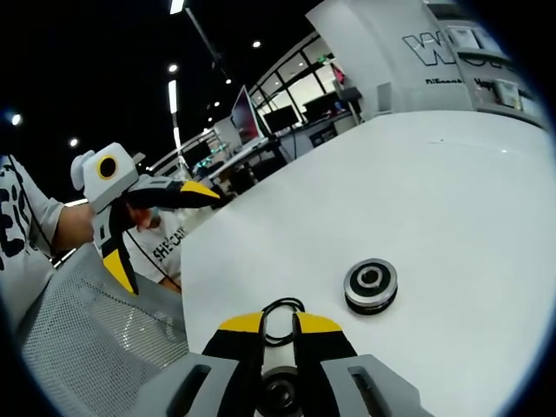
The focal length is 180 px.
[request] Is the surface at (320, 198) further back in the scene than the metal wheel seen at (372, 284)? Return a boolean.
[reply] True
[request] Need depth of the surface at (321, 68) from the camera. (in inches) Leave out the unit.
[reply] 94.8
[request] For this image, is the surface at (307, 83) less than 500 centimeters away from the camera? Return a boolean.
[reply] True
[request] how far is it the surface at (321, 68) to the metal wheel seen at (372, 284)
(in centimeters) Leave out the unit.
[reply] 373.9
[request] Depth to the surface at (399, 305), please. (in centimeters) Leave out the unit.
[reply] 10.4
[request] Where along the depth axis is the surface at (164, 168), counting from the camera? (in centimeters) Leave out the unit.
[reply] 420.4
